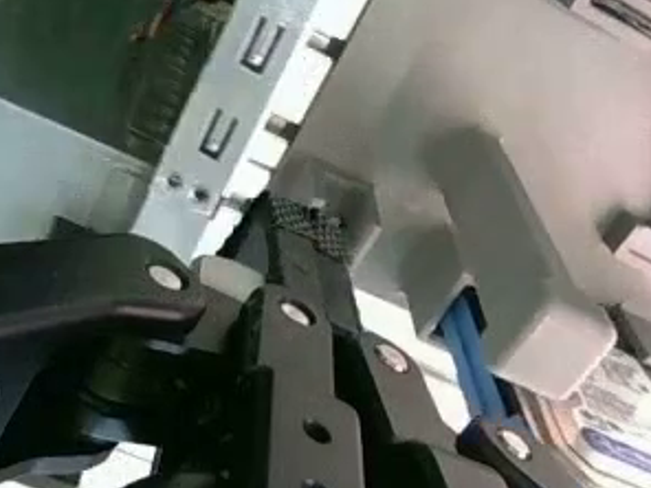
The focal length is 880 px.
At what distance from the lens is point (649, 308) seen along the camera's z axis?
1.370ft

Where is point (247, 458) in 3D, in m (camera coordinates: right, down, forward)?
(-0.008, 0.022, 0.090)

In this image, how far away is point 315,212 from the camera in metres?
0.169

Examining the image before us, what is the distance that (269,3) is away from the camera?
0.583 ft

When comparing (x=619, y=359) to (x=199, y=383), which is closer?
(x=199, y=383)

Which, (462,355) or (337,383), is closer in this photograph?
(337,383)

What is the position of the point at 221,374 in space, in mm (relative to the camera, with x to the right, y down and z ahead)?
(-14, 17, 114)

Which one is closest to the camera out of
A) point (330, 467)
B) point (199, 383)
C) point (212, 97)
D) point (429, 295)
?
point (330, 467)

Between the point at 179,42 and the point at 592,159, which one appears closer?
the point at 179,42

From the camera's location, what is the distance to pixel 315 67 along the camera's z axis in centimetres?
36.2

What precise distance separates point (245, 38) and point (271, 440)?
111mm

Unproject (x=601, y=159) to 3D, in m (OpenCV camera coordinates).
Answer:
(0.114, -0.035, 0.380)

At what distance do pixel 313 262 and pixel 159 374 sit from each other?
0.047m

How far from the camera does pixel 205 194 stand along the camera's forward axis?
0.653 ft

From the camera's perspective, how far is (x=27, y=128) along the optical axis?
0.203 m

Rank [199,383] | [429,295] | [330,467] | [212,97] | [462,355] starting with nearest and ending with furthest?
1. [330,467]
2. [199,383]
3. [212,97]
4. [462,355]
5. [429,295]

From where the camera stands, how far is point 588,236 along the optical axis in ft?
1.305

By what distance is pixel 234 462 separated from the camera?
0.095 meters

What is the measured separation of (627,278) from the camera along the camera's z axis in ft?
1.342

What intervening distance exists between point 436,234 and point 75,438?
0.298 meters

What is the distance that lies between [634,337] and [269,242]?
0.287 meters

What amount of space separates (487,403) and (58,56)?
0.188 metres

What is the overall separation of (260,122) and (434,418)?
0.089 m
